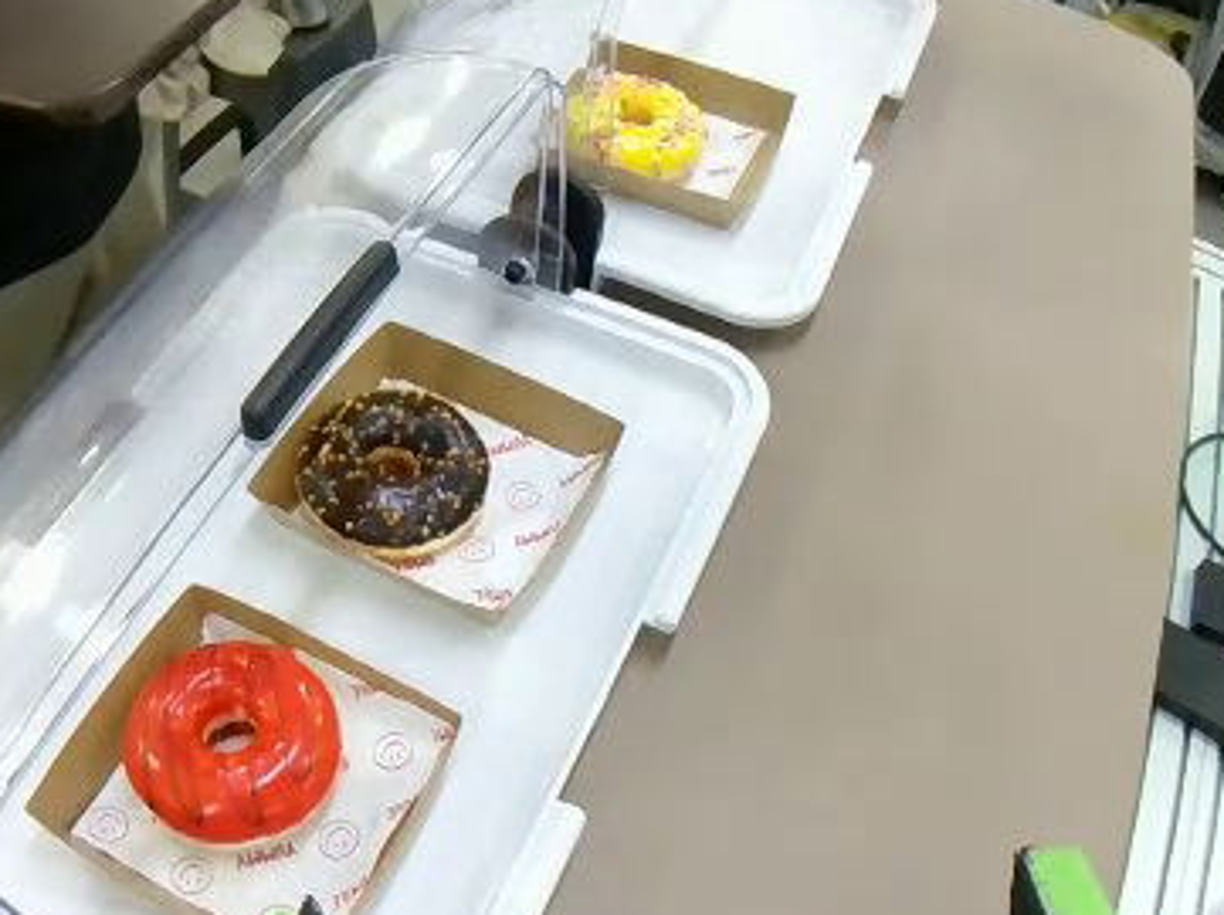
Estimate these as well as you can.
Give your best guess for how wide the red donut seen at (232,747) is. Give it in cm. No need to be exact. 9 cm.
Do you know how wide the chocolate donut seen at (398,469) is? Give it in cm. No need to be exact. 9 cm.
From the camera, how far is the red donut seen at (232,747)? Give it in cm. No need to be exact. 50 cm.
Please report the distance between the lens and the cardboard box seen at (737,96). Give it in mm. 797 mm.
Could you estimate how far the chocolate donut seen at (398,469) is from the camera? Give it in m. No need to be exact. 0.59 m.
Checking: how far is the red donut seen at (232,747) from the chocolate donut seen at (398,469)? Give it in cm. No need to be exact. 16 cm.
